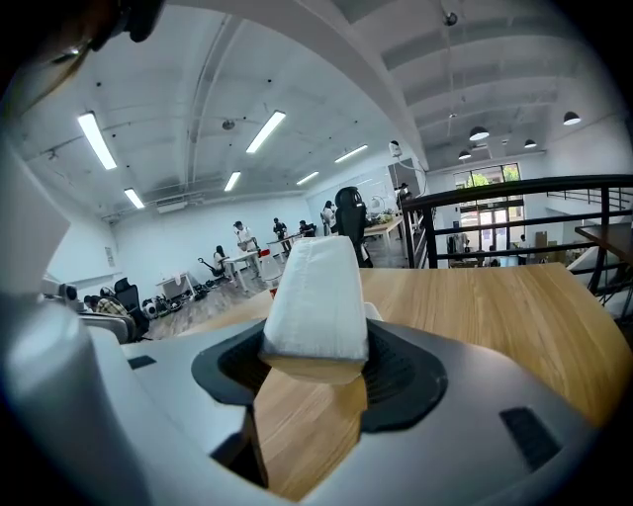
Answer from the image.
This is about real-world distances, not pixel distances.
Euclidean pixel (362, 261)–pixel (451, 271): 0.9 meters
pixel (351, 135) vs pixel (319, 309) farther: Pixel (351, 135)
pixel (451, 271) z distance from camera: 0.4 meters
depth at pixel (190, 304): 3.1 meters
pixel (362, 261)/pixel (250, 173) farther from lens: Pixel (250, 173)
